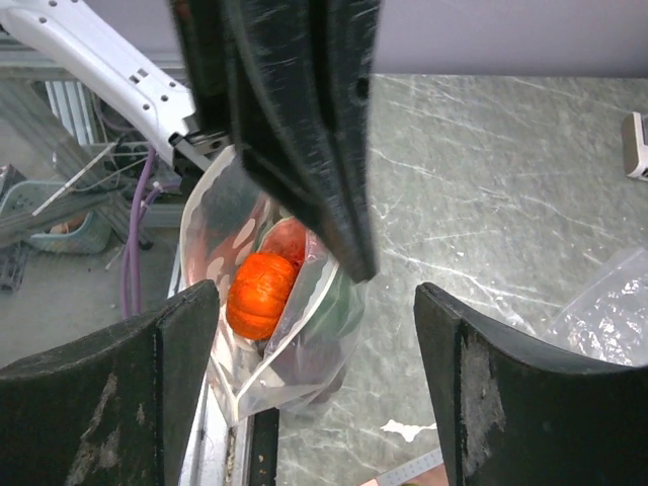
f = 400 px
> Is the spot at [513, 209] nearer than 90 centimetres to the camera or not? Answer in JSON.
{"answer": true}
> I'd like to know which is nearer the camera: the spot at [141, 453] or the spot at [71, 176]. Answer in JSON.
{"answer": "spot at [141, 453]"}
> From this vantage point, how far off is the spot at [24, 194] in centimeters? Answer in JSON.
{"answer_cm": 127.4}
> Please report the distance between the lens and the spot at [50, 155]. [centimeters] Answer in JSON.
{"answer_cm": 86.4}
